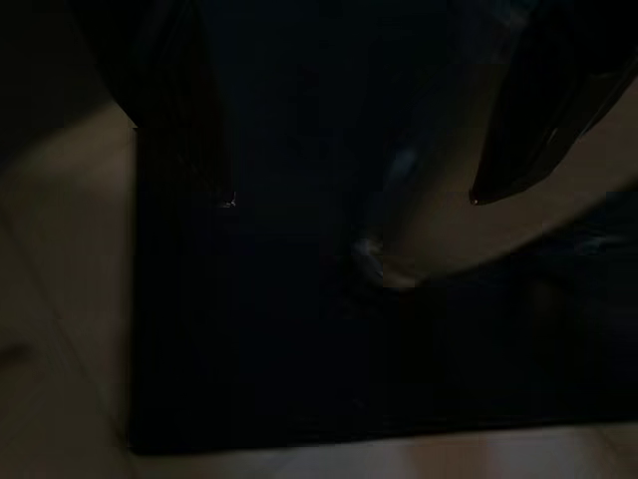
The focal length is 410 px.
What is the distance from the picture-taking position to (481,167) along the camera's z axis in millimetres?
102

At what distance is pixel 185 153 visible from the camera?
0.08 metres
